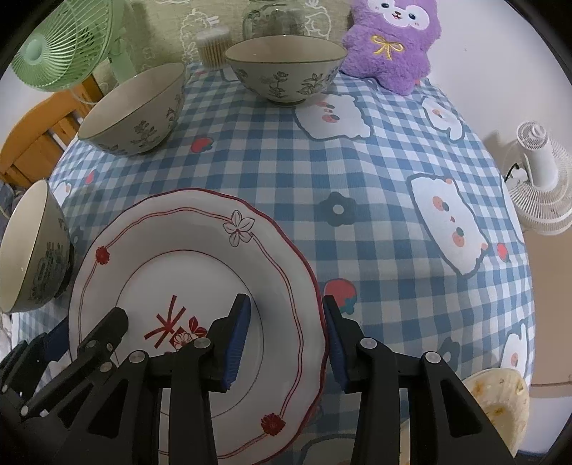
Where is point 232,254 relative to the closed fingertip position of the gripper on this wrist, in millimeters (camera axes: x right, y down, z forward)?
(-33, -31, 3)

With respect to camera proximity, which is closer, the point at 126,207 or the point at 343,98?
the point at 126,207

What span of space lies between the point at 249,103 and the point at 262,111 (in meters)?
0.024

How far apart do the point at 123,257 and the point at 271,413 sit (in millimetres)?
140

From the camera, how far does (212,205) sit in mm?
129

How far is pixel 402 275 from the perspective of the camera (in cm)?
13.9

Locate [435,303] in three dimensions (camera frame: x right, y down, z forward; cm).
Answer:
(11.0, 4.2, 13.0)

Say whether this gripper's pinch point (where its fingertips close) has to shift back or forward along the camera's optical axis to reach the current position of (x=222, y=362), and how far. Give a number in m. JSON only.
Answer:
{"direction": "back", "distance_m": 0.060}

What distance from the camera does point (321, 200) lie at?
0.534 ft

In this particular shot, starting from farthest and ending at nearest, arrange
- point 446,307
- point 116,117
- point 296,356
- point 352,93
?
point 352,93 > point 116,117 > point 446,307 > point 296,356

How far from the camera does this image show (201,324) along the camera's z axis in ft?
0.406

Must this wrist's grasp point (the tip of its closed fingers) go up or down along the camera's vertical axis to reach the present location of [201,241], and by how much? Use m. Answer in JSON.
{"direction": "up", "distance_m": 0.039}

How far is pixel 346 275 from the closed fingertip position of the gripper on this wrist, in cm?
4.4

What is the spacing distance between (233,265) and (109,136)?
152mm

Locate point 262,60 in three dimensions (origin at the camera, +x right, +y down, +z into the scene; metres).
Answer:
(-0.018, -0.152, 0.134)

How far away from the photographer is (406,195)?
164 millimetres

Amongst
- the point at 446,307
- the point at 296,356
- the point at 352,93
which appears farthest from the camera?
the point at 352,93

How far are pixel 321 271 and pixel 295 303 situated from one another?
3.9 centimetres

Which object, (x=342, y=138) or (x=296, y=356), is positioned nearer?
(x=296, y=356)

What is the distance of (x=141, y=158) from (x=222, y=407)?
240 mm

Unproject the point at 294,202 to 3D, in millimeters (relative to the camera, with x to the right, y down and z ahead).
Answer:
(7, -32, 162)

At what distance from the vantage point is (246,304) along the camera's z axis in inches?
4.44

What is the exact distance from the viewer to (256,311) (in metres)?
0.126

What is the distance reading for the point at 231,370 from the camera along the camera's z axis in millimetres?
71

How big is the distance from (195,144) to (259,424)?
23.2 centimetres

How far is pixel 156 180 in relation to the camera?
175 mm

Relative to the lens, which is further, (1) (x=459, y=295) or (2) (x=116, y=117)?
(2) (x=116, y=117)
